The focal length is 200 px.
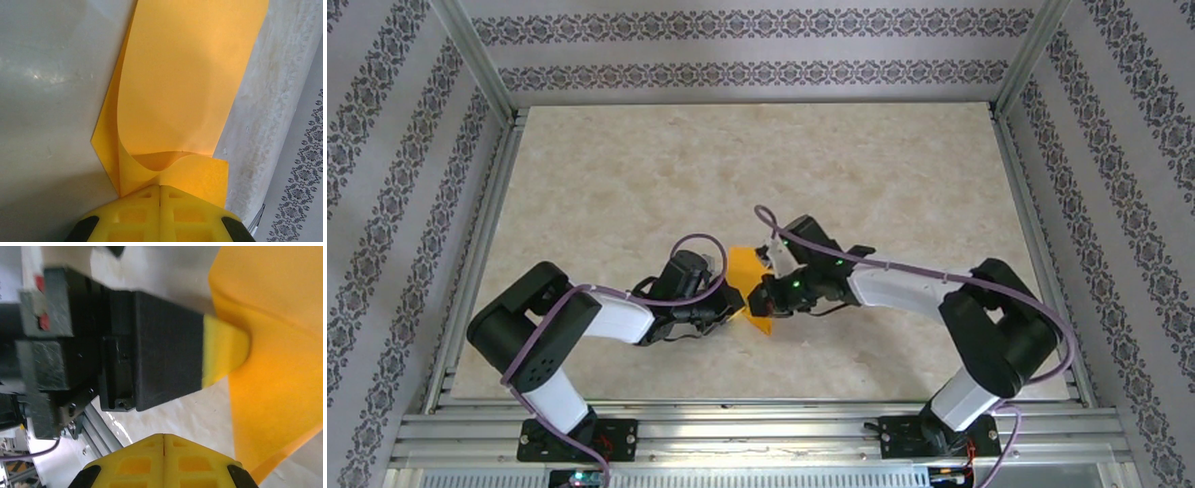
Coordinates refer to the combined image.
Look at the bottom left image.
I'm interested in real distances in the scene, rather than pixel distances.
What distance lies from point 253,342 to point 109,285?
0.525ft

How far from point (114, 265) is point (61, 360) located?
6.32 inches

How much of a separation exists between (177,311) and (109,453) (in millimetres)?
249

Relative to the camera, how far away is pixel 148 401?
0.320ft

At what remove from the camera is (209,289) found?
0.421 ft

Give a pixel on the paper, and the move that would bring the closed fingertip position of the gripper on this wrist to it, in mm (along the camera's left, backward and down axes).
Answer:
(272, 372), offset (-61, -16, -34)

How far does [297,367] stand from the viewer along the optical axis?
0.330 ft

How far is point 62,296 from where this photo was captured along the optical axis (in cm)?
6.7

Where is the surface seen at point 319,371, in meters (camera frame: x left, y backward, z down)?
(-0.076, -0.094, 0.001)

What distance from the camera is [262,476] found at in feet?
0.40

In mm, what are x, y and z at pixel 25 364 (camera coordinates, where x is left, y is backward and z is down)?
(50, -72, -2)

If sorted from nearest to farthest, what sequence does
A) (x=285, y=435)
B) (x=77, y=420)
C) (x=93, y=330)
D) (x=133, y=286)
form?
1. (x=93, y=330)
2. (x=285, y=435)
3. (x=133, y=286)
4. (x=77, y=420)

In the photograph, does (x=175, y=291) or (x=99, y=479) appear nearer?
(x=99, y=479)

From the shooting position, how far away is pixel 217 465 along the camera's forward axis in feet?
0.21

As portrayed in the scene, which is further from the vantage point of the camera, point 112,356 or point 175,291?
point 175,291

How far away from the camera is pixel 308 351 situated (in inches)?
3.79

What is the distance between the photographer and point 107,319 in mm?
99

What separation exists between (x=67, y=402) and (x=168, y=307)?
6.0 cm
